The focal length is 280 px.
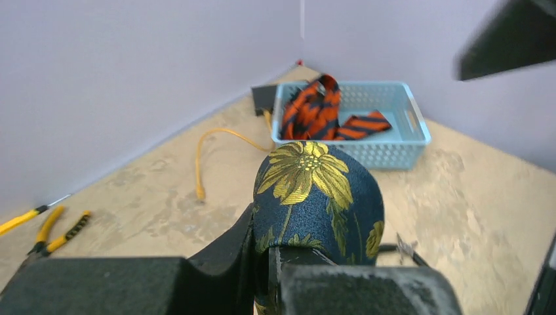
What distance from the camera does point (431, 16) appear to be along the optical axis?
0.584m

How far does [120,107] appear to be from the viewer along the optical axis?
0.587 meters

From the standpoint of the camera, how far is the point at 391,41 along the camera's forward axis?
680 mm

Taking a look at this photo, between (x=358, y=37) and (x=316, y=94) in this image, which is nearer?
(x=316, y=94)

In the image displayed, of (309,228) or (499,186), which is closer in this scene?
(309,228)

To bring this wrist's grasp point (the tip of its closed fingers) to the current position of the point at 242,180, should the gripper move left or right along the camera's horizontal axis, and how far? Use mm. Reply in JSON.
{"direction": "left", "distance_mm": 73}

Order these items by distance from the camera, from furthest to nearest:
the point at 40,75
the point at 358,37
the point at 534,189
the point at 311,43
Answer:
the point at 311,43, the point at 358,37, the point at 534,189, the point at 40,75

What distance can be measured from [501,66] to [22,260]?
26.89 inches

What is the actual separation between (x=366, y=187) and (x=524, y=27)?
12.4cm

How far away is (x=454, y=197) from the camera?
1.722 feet

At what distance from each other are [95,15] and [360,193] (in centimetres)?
57.7

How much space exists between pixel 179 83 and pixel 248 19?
9.44 inches

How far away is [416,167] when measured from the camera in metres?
0.579

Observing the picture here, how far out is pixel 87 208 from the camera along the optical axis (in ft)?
1.786

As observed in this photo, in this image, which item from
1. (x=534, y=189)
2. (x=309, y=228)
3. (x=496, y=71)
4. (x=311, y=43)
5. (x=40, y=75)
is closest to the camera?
(x=309, y=228)

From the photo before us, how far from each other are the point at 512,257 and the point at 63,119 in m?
0.815

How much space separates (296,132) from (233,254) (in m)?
0.500

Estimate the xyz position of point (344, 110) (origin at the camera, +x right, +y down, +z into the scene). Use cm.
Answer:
(15.6, -12.4, 70.6)

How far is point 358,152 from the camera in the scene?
535 mm

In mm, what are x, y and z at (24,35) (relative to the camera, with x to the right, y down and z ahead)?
(-400, -193, 434)

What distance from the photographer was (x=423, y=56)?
64.4 cm

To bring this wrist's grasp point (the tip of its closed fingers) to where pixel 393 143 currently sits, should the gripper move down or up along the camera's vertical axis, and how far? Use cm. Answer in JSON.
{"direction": "up", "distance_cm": 5.5}

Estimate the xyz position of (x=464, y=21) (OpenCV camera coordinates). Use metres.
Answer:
(0.359, -0.273, 0.548)

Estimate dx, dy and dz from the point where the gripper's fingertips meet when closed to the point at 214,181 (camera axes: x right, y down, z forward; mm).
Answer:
(-131, 18, 430)

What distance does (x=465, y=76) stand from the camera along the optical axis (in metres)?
0.151

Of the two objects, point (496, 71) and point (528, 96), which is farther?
point (528, 96)

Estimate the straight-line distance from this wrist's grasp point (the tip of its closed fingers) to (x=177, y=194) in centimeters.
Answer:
45.9
